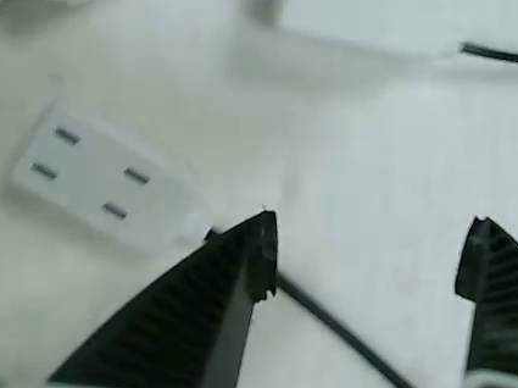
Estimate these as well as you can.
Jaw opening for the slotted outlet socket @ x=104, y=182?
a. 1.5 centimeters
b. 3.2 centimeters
b
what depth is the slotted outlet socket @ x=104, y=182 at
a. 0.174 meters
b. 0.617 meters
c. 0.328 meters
a
